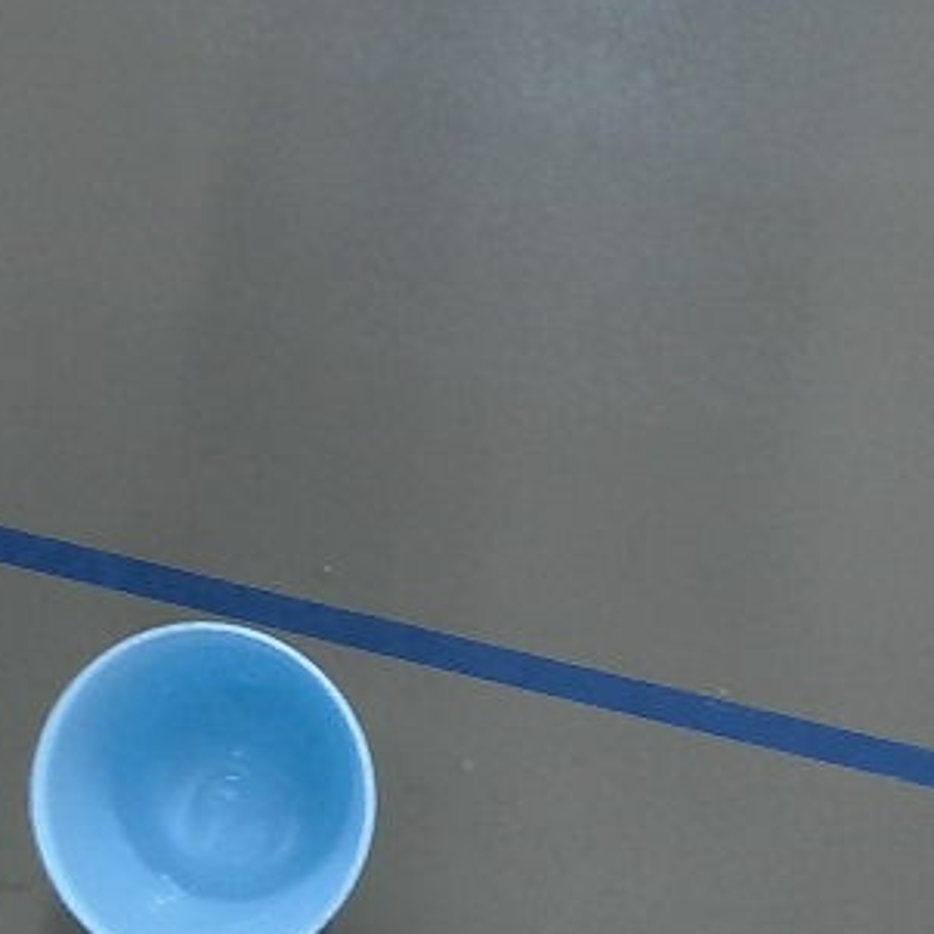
Before the grasp: does the cup seen at (202, 790) fit within a 140 mm grip aperture? True or false? -> True
what depth is the cup seen at (202, 790) at
A rough figure will do. -> 388 mm
